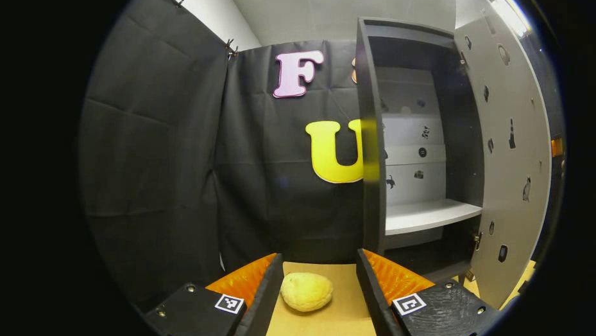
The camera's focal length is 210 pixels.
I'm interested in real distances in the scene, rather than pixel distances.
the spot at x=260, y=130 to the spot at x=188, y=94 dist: 0.504 m
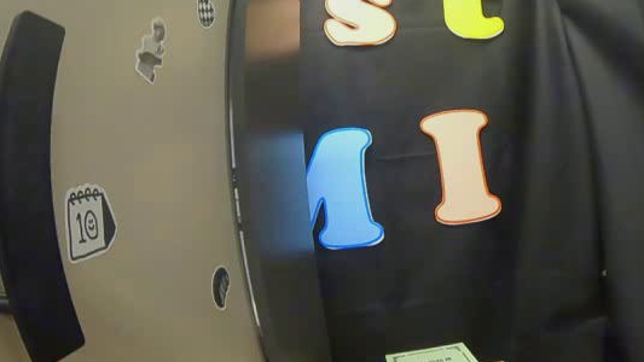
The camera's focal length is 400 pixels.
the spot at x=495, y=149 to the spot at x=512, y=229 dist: 0.223 m
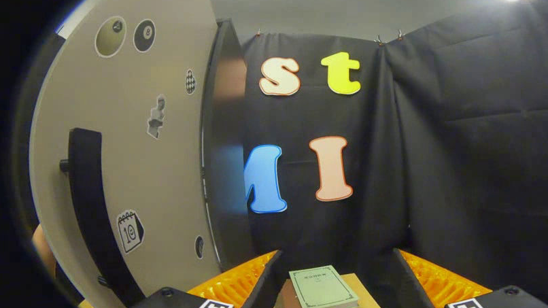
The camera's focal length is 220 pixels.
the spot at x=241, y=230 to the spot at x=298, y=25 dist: 1.121 m
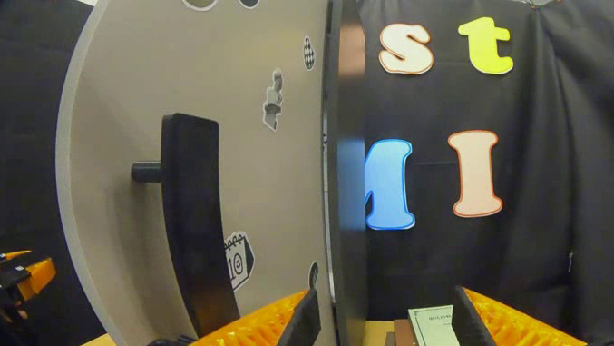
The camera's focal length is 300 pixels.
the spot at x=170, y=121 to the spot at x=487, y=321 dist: 0.153 m
